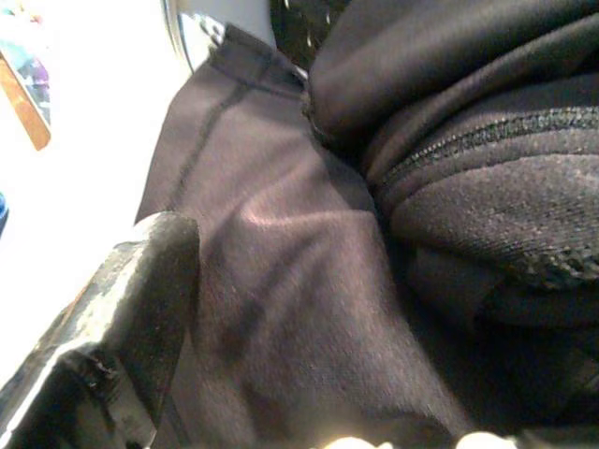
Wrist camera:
(1) How far from the spot at pixel (547, 28) is the spot at pixel (338, 415)?
Options: 7.9 cm | 21.7 cm | 4.8 cm | 13.1 cm
Solution: 7.9 cm
(2) How far from the spot at pixel (203, 152) is the spot at pixel (314, 382)?
Options: 8.5 cm | 4.7 cm
Solution: 8.5 cm
(3) How far from the spot at pixel (457, 135) is the spot at pixel (354, 169)?
Options: 13.2 cm | 7.6 cm | 4.3 cm | 2.5 cm
Solution: 4.3 cm
(4) which is deeper the spot at pixel (216, 69) or the spot at pixel (338, 415)
Options: the spot at pixel (338, 415) | the spot at pixel (216, 69)
Solution: the spot at pixel (216, 69)
(5) How far does the spot at pixel (457, 135) lie from the point of view of this shot?
Options: 10.8 cm | 6.9 cm | 16.9 cm | 26.4 cm
Solution: 6.9 cm
